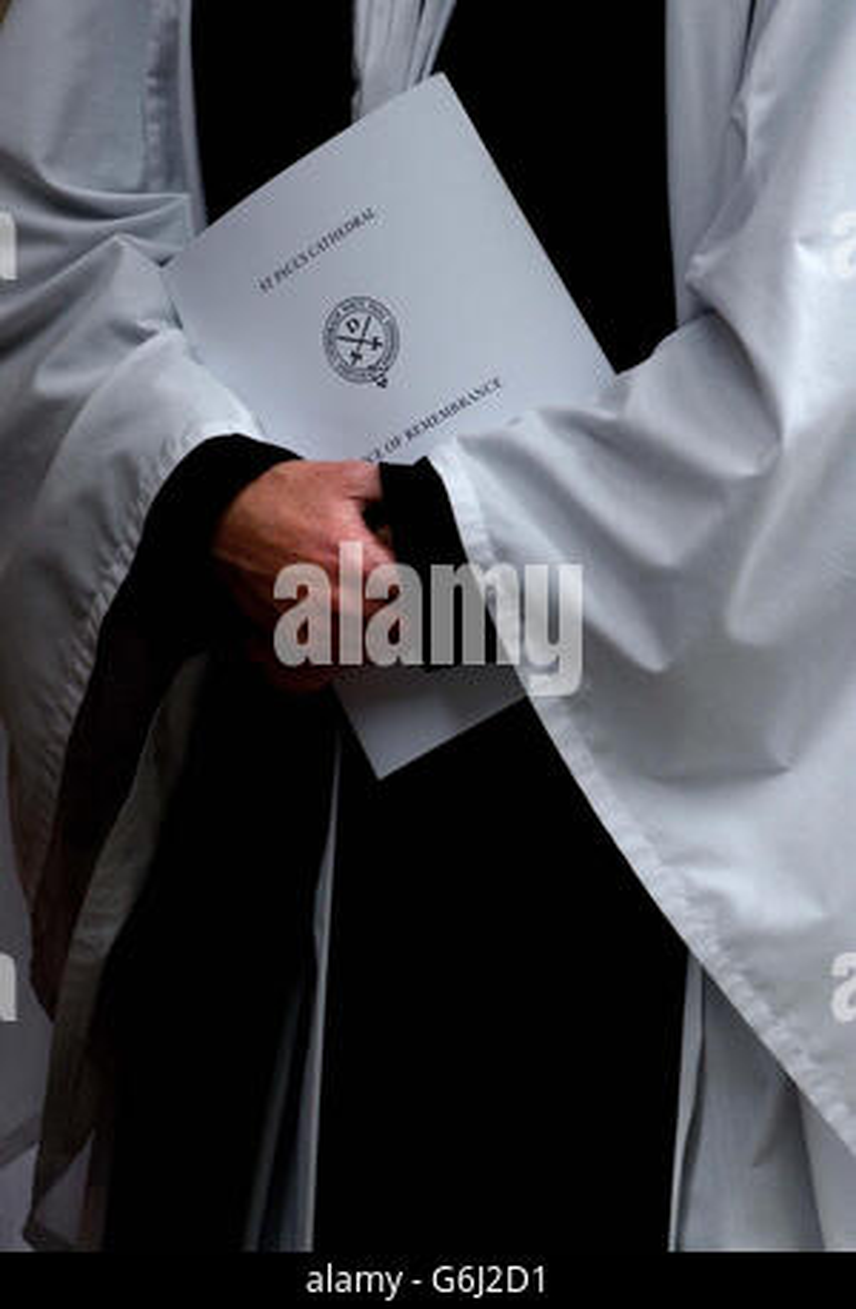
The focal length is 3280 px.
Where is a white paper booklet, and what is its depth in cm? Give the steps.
Pixel: (389, 335)
Edges: (366, 118), (429, 745)
Span in the image = √((429 - 366)² + (745 - 118)²) = 630 px
Actual span ≈ 23.5 cm
Distance from the camera = focal length · actual span / span in the image = 3280 · 23.5 / 630 = 122.3 cm
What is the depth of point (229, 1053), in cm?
124.3
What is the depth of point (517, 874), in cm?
121.2
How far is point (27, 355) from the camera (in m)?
1.317
